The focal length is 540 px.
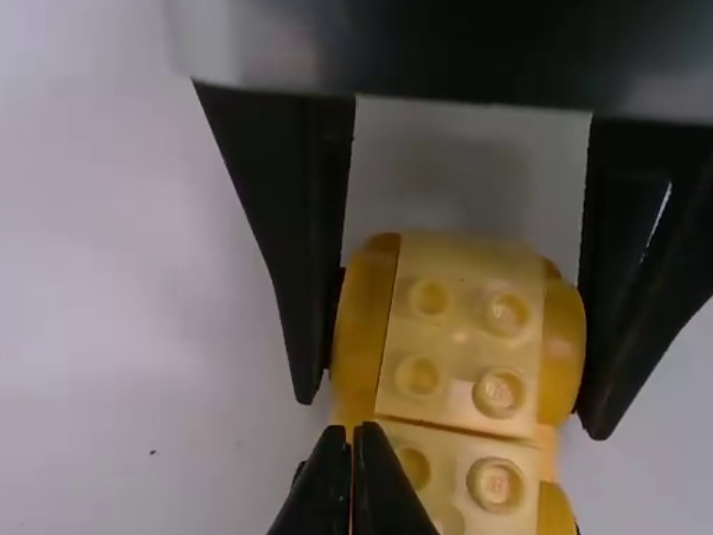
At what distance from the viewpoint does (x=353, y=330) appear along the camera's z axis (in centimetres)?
11.4

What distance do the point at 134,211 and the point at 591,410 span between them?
136mm

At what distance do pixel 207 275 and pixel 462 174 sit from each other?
0.270 feet

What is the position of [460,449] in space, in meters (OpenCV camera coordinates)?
(0.019, 0.034, 0.102)

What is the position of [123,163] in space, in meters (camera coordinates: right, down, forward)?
(-0.074, -0.033, 0.170)

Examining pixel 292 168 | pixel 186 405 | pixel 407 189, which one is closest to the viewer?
pixel 292 168

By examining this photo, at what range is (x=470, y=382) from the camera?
106mm

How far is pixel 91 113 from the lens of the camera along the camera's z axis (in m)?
0.177

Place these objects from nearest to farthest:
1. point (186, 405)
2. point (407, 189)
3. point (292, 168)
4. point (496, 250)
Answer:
point (292, 168) → point (496, 250) → point (186, 405) → point (407, 189)

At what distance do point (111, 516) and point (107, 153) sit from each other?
107 millimetres

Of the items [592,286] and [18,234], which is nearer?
[592,286]

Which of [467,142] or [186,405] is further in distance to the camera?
[467,142]

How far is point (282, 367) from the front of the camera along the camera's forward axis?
0.484ft

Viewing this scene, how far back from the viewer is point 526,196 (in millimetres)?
164

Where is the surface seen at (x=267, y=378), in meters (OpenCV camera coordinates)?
(-0.024, 0.030, 0.146)

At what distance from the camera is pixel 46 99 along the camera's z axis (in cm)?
17.9

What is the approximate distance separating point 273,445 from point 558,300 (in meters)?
0.079

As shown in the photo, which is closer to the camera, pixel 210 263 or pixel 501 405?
pixel 501 405

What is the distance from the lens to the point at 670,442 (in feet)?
0.459

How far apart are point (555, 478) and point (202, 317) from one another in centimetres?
9.8

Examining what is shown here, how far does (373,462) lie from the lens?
7.6 centimetres

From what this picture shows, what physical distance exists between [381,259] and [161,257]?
7.5 centimetres

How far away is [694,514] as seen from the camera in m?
0.134
